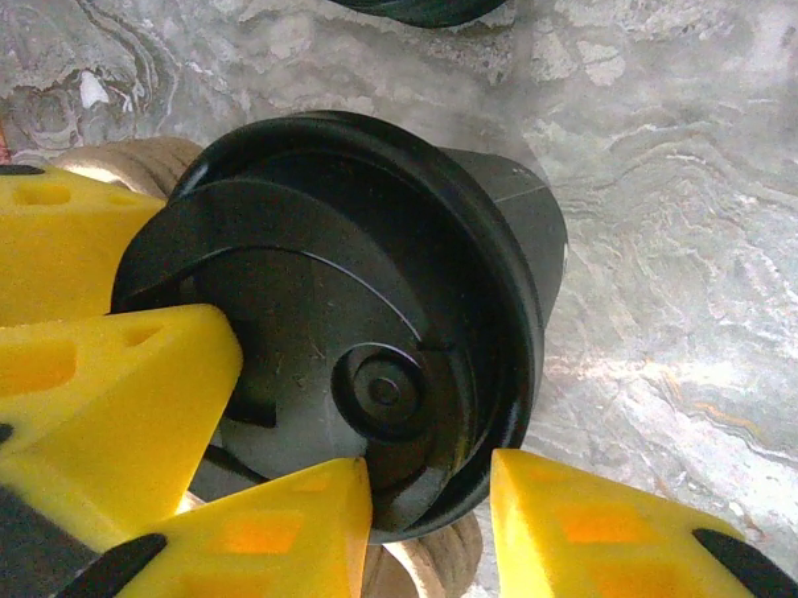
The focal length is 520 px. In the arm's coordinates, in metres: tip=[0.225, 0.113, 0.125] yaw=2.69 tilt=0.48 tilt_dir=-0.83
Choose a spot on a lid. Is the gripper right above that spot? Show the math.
Lid: at (357, 347)
Spot straight below the gripper: (430, 476)
Offset right in the image ≈ -0.009 m
Offset up in the image ≈ 0.027 m
Image right, in the arm's axes = (cos(yaw), sin(yaw)) = (cos(2.69), sin(2.69)) = (-0.900, 0.436)
Image up, in the arm's axes = (-sin(yaw), cos(yaw)) = (-0.436, -0.900)
Move = offset right * image right + offset up * image up = -0.009 * (-0.900, 0.436) + 0.027 * (-0.436, -0.900) = (-0.004, -0.028) m
New position = tip + move = (0.225, 0.113) + (-0.004, -0.028) = (0.221, 0.085) m
Distance to move = sqrt((-0.004)^2 + (-0.028)^2) = 0.028 m
Lined up (within 0.02 m)? 0.028 >= 0.02, so no
